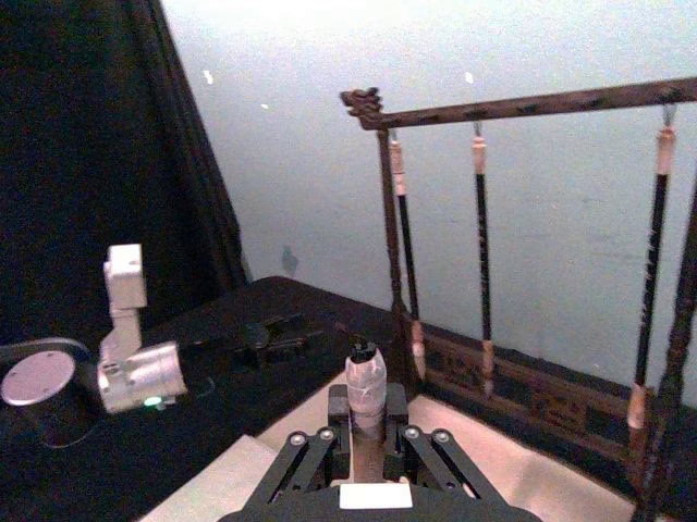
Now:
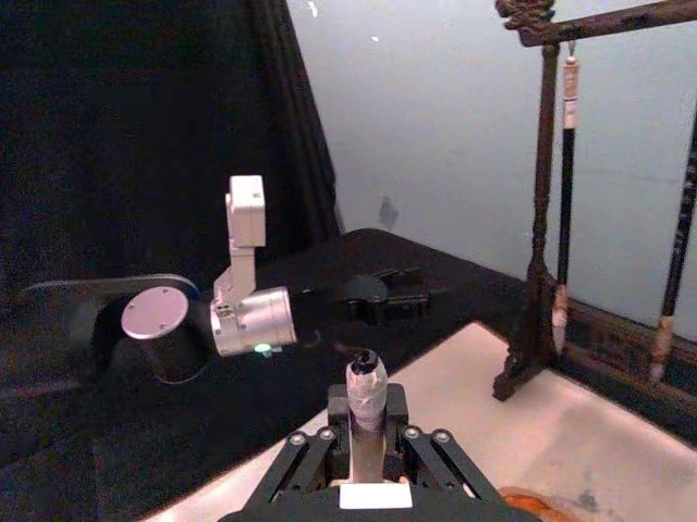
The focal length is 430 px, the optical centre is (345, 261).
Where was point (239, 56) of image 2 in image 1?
[137, 118]
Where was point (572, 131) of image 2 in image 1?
[403, 196]
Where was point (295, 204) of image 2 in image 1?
[201, 257]
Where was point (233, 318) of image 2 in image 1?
[121, 375]
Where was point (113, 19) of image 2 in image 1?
[0, 83]
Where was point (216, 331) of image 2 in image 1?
[104, 389]
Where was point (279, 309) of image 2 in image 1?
[168, 362]
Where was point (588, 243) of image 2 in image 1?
[451, 281]
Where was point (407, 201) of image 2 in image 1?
[305, 250]
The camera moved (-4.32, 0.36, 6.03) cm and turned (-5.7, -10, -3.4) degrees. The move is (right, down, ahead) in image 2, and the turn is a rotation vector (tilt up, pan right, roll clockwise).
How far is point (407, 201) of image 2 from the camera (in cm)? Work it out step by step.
In image 1: (305, 250)
Lens distortion: small
Corrected for the turn = (305, 250) rotated by (5.7, 10, 3.4) degrees = (382, 207)
Parallax in x = 382 − 407 = -25 px
Pixels from centre = 382 − 345 = 37 px
Depth = (focal length × move right − pixels from centre × move ahead) ÷ parallax = (430 × (-4.32) − 37 × 6.03) ÷ (-25) = (-1857.6 − 223.11) ÷ (-25) = -2080.71 ÷ (-25) = 83.2 cm
